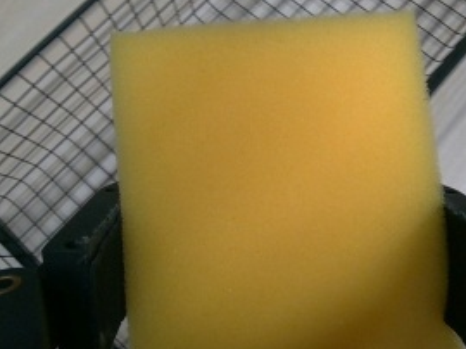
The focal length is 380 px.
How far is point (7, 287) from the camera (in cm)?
6.3
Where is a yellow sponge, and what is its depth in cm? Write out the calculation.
Location: (277, 203)
Opposite edges: (122, 217), (441, 197)
Size in the image = √((441 − 122)² + (217 − 197)²) = 320 px
Actual size ≈ 6.9 cm
Depth = focal length × actual size / size in the image = 380 × 6.9 / 320 = 8.2 cm
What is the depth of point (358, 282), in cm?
7.8
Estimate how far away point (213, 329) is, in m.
0.08
